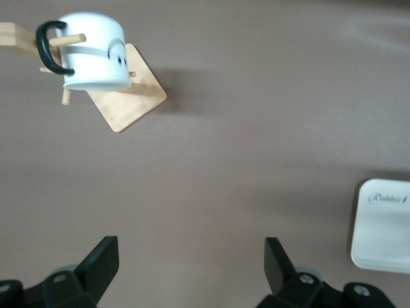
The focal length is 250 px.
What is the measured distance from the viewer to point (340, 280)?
0.62 m

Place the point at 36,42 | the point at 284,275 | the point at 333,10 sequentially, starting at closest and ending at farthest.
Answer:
the point at 284,275, the point at 36,42, the point at 333,10

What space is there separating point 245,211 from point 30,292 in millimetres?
549

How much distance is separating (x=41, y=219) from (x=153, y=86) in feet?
1.52

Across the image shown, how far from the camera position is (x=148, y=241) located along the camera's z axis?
2.112 feet

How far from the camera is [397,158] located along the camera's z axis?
583 mm

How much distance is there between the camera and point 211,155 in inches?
24.14

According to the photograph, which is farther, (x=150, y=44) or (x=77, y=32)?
(x=150, y=44)

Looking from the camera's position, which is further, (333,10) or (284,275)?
(333,10)

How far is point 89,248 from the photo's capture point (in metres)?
0.66

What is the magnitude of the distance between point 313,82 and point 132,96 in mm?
436

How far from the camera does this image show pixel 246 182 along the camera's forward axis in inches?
24.13

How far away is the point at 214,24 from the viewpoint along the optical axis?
58.5cm

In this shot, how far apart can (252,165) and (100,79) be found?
1.302 feet

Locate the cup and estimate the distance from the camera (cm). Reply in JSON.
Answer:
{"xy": [93, 55], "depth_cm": 31.9}

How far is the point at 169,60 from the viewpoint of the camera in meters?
0.60

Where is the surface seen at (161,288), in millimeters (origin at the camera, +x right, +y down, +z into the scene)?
(-122, 350, 653)

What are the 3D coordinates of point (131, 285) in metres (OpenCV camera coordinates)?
(-0.203, 0.342, 0.658)
